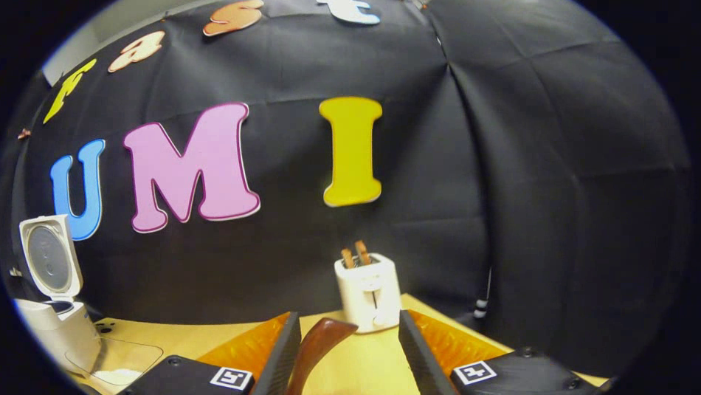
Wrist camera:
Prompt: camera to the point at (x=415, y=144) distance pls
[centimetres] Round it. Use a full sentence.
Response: The point at (x=415, y=144) is at a depth of 61 cm.

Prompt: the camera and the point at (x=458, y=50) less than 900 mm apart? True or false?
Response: True.

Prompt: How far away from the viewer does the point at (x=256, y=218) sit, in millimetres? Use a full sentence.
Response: From where the picture was taken, the point at (x=256, y=218) is about 519 mm away.

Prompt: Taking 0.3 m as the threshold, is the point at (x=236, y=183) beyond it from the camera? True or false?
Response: True.

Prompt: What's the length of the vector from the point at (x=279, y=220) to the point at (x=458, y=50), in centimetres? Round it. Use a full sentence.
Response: The estimated distance from the point at (x=458, y=50) to the point at (x=279, y=220) is 81 cm.

